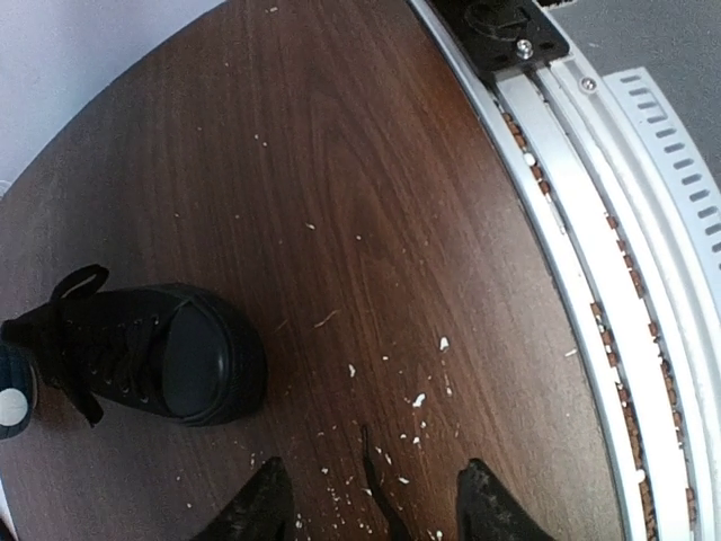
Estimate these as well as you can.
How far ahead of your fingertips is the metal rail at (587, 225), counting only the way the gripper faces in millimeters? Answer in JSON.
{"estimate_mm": 121}
